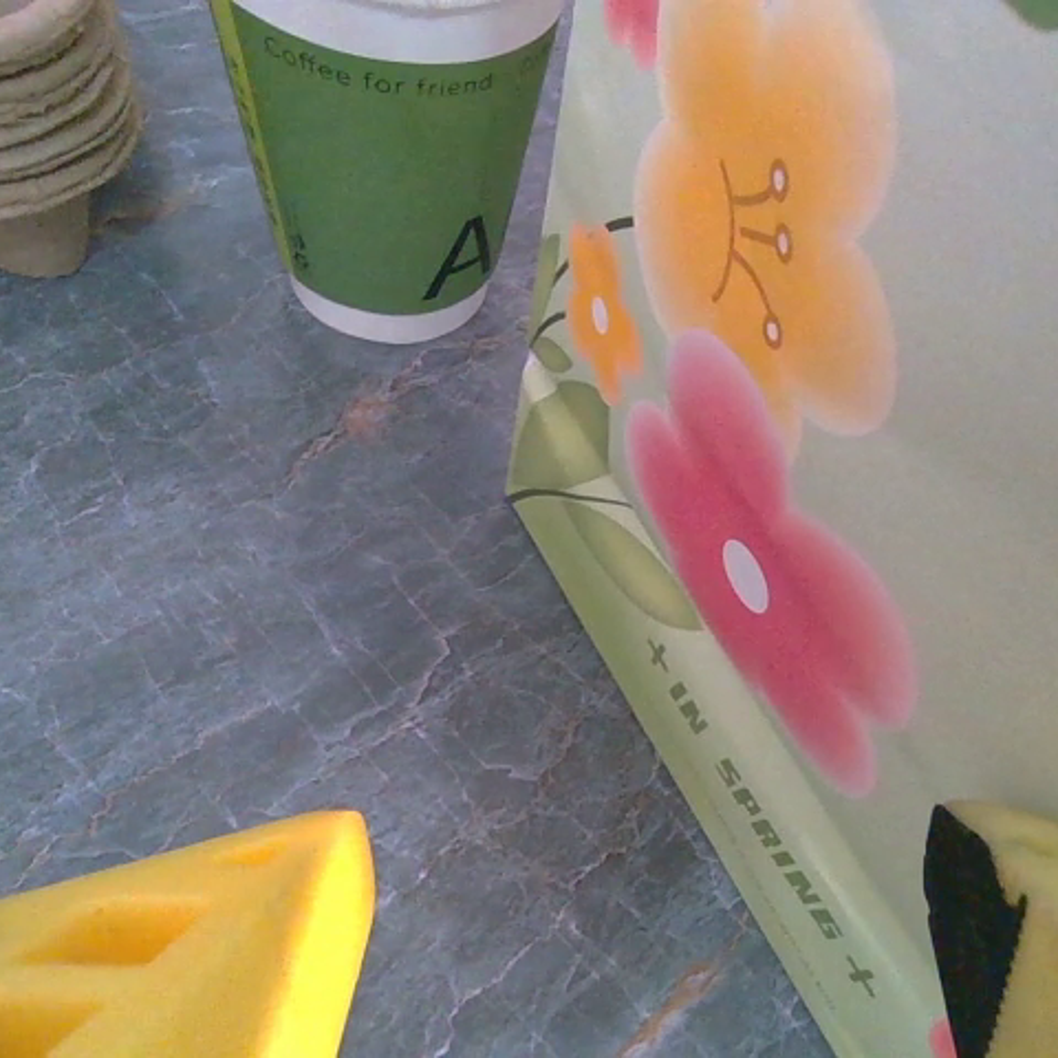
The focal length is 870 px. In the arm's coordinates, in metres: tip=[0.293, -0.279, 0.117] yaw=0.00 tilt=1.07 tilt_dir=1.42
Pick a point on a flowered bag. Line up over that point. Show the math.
Flowered bag: pixel (931, 468)
Where the gripper would land: (514, 976)
Offset right in the image ≈ 0.022 m
Offset up in the image ≈ 0.032 m
Image right, in the arm's axes = (cos(yaw), sin(yaw)) = (cos(0.00), sin(0.00)) = (1.000, 0.000)
Image up, in the arm's axes = (-sin(yaw), cos(yaw)) = (0.000, 1.000)
Move = offset right · image right + offset up · image up = 0.022 · (1.000, 0.000) + 0.032 · (0.000, 1.000) = (0.022, 0.032) m
New position = tip + move = (0.293, -0.279) + (0.022, 0.032) = (0.315, -0.247) m
Length of the move = √(0.022² + 0.032²) = 0.039 m
Lined up before the move (within 0.02 m)? 0.039 ≥ 0.02, so no
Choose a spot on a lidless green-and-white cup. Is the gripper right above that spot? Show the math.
Lidless green-and-white cup: pixel (386, 109)
Where the gripper would land: (514, 976)
Offset right in the image ≈ -0.052 m
Offset up in the image ≈ 0.156 m
Image right, in the arm's axes = (cos(yaw), sin(yaw)) = (cos(0.00), sin(0.00)) = (1.000, 0.000)
Image up, in the arm's axes = (-sin(yaw), cos(yaw)) = (0.000, 1.000)
Move = offset right · image right + offset up · image up = -0.052 · (1.000, 0.000) + 0.156 · (0.000, 1.000) = (-0.052, 0.156) m
New position = tip + move = (0.293, -0.279) + (-0.052, 0.156) = (0.241, -0.123) m
Length of the move = √((-0.052)² + 0.156²) = 0.164 m
Lined up (within 0.02 m)? 0.164 ≥ 0.02, so no
